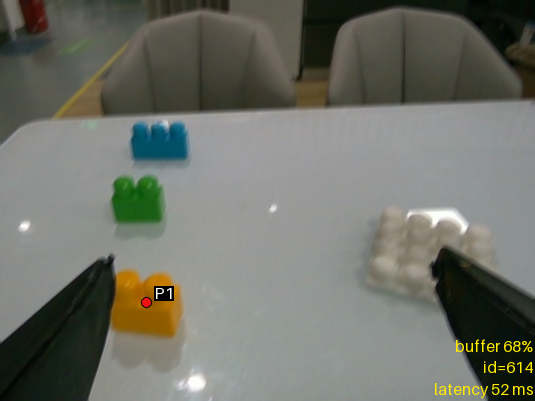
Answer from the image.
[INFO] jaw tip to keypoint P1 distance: 11.6 inches
